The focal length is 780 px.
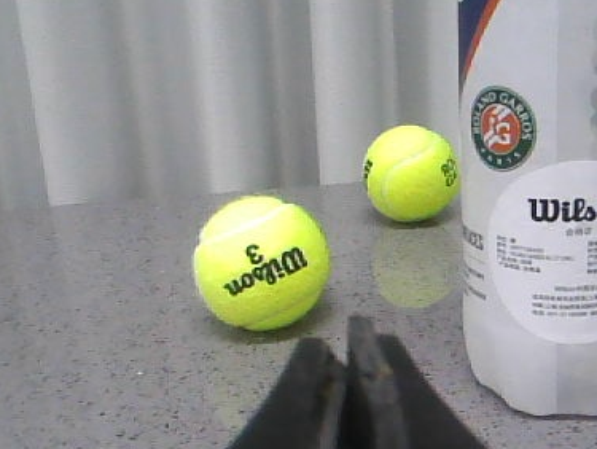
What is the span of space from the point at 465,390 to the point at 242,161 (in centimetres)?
38.2

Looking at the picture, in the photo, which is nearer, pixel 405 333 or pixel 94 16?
pixel 405 333

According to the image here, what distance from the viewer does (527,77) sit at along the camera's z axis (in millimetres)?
261

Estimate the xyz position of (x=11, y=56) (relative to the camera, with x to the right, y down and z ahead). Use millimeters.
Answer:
(-229, -135, 641)

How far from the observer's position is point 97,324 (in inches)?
16.91

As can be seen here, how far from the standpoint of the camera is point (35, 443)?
321 mm

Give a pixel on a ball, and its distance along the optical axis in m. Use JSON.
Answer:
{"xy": [260, 263], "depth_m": 0.369}

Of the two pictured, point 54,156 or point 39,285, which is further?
point 54,156

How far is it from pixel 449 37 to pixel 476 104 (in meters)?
0.383

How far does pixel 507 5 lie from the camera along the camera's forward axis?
0.844 ft

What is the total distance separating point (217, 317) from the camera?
39.1cm

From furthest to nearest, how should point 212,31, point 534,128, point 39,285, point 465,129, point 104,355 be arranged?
point 212,31
point 39,285
point 104,355
point 465,129
point 534,128

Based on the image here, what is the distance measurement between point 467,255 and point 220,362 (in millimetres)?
132

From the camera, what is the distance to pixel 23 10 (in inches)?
24.42

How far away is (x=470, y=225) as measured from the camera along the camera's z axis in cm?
30.0

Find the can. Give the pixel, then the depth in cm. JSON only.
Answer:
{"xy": [561, 134], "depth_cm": 26.2}

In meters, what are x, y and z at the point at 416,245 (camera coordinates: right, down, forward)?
(0.076, 0.014, 0.502)

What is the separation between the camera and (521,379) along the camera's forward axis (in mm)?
298

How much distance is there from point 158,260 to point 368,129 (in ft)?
0.770
